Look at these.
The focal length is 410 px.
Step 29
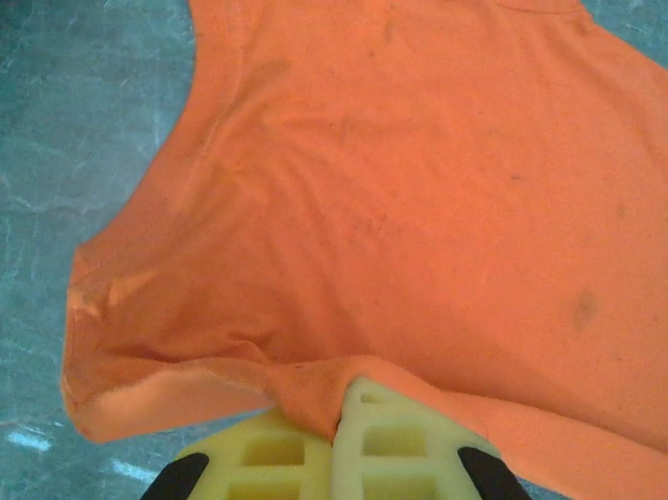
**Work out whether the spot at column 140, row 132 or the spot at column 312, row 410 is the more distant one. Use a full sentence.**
Of the spot at column 140, row 132 and the spot at column 312, row 410, the camera is farther from the spot at column 140, row 132.

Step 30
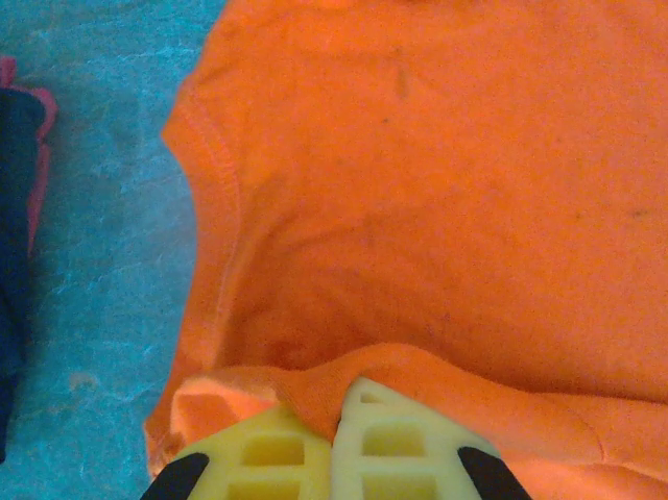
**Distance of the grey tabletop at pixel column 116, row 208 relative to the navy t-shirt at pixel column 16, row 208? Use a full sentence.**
The distance of the navy t-shirt at pixel column 16, row 208 from the grey tabletop at pixel column 116, row 208 is about 0.046m.

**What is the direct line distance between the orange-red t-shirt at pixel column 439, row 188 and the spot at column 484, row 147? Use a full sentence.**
Going straight from the orange-red t-shirt at pixel column 439, row 188 to the spot at column 484, row 147 covers 0.031m.

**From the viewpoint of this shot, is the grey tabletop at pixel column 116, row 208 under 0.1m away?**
no

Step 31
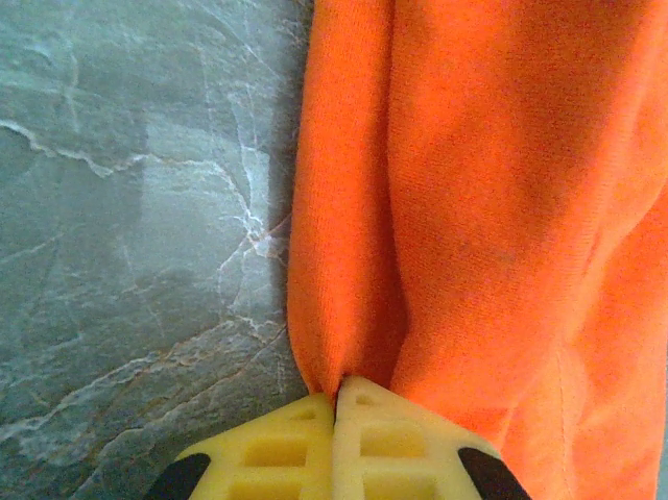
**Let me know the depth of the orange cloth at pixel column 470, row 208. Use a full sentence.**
The orange cloth at pixel column 470, row 208 is at a depth of 0.085m.

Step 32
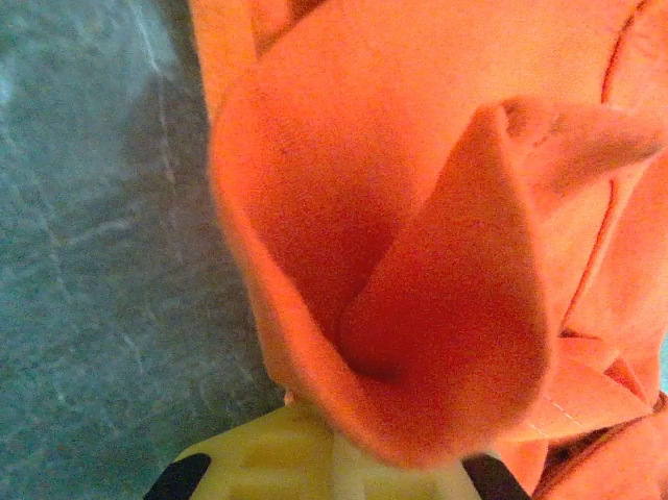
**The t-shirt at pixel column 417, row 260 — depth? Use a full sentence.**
Along the camera's viewing axis, the t-shirt at pixel column 417, row 260 is 0.068m out.

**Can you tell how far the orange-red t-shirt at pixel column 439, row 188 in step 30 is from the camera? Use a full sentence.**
The orange-red t-shirt at pixel column 439, row 188 in step 30 has a depth from the camera of 0.215m.

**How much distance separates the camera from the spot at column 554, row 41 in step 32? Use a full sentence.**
From the look of it, the spot at column 554, row 41 in step 32 is 0.092m from the camera.

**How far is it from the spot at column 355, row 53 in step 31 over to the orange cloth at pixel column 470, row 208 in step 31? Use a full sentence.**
The straight-line distance between the spot at column 355, row 53 in step 31 and the orange cloth at pixel column 470, row 208 in step 31 is 0.038m.

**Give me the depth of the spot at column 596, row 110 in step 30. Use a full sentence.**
The camera is separated from the spot at column 596, row 110 in step 30 by 0.206m.

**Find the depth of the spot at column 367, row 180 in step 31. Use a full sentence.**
From the look of it, the spot at column 367, row 180 in step 31 is 0.084m from the camera.

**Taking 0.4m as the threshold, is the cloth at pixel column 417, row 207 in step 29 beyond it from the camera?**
no

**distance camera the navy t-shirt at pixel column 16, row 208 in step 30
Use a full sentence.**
The camera is separated from the navy t-shirt at pixel column 16, row 208 in step 30 by 0.203m.

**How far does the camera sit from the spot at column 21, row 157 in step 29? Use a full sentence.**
The estimated depth of the spot at column 21, row 157 in step 29 from the camera is 0.218m.

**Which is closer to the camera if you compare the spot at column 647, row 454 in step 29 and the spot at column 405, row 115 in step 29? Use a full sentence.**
In the depth comparison of the spot at column 647, row 454 in step 29 and the spot at column 405, row 115 in step 29, the closer one is the spot at column 405, row 115 in step 29.

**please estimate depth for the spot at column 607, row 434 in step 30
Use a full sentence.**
In camera coordinates, the spot at column 607, row 434 in step 30 has a depth of 0.200m.

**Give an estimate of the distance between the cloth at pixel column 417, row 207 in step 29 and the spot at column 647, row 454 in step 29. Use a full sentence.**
A straight line from the cloth at pixel column 417, row 207 in step 29 to the spot at column 647, row 454 in step 29 would be 0.274m long.

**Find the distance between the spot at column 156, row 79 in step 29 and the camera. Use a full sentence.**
The distance between the lens and the spot at column 156, row 79 in step 29 is 0.236m.

